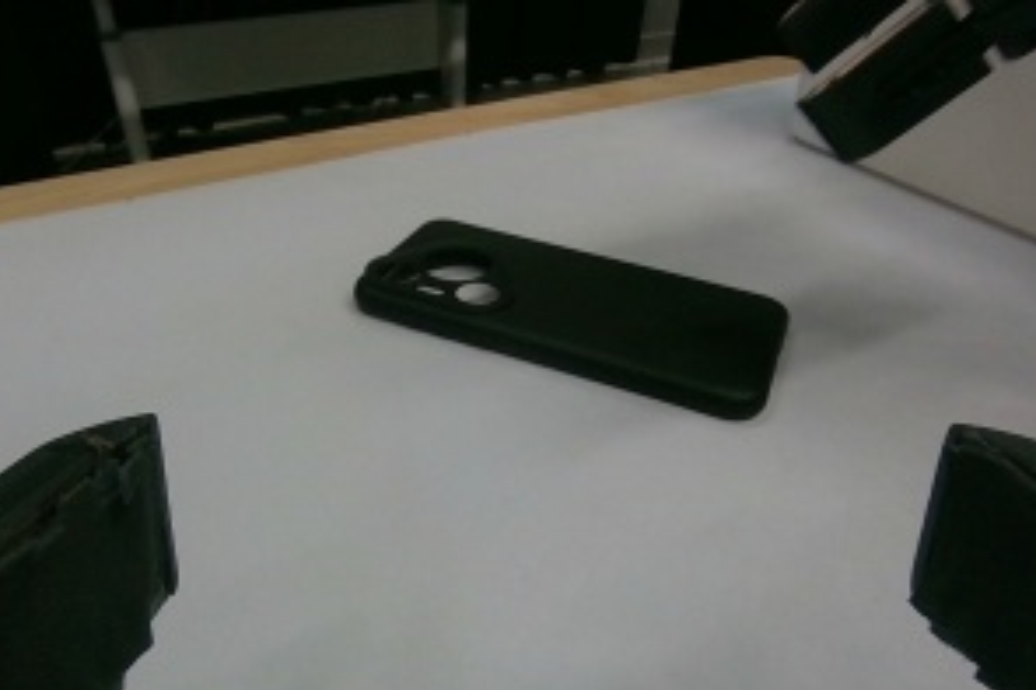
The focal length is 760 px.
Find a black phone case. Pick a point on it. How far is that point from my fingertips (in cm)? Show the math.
Where the fingertips would meet: at (537, 471), depth ≈ 11.4 cm
Black phone case: at (649, 330), depth ≈ 28.7 cm
Forward = object depth - fingertip depth = 28.7 - 11.4 = 17.3 cm
Right of the fingertips ≈ 5.7 cm
Down from the fingertips ≈ -4.2 cm
Total distance = sqrt(forward^2 + right^2 + down^2) = sqrt(17.3^2 + 5.7^2 + (-4.2)^2) = 18.7 cm
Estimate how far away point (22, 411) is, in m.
0.255
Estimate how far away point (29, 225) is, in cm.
35.7
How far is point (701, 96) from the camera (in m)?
0.537
